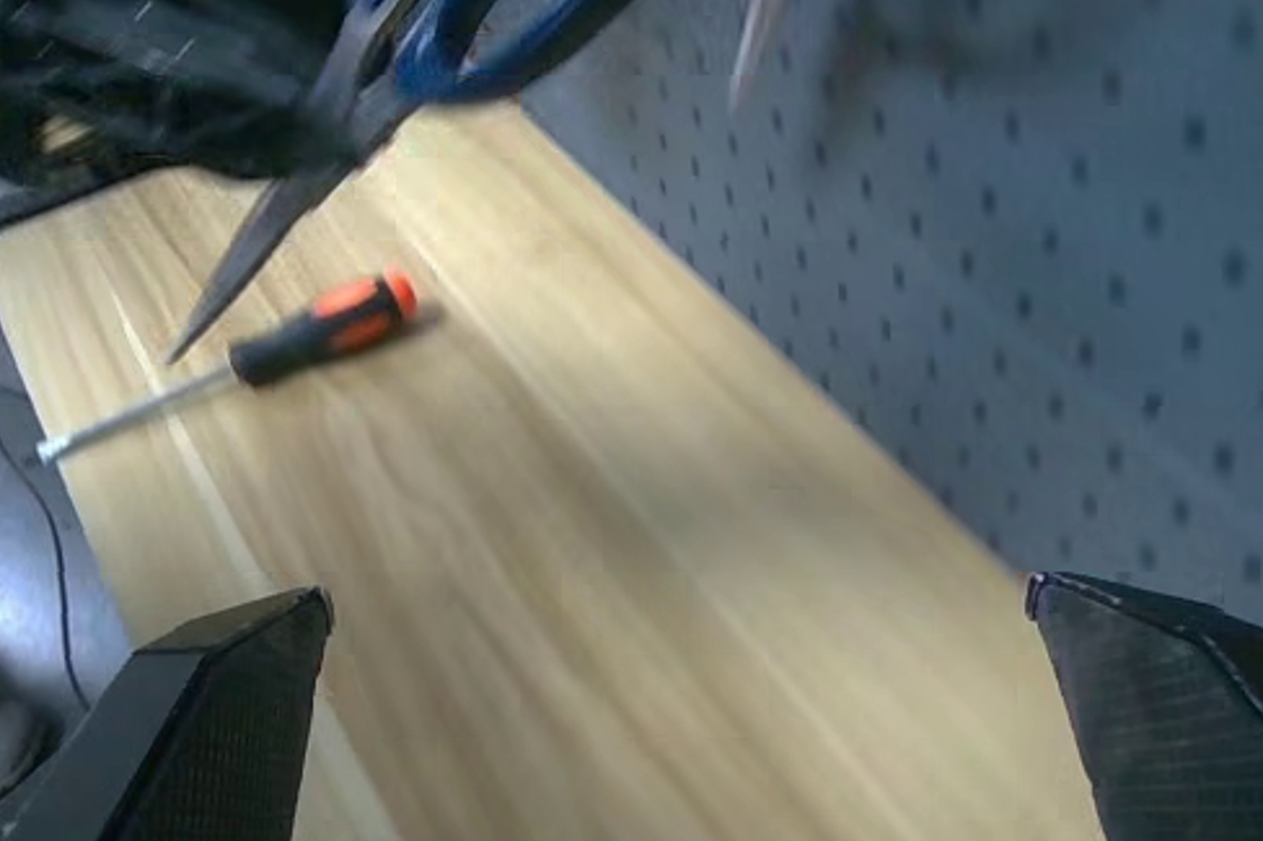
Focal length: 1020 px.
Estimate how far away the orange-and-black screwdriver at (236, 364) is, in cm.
45.2
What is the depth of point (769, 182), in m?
0.402
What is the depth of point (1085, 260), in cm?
29.0
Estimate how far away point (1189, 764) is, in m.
0.079
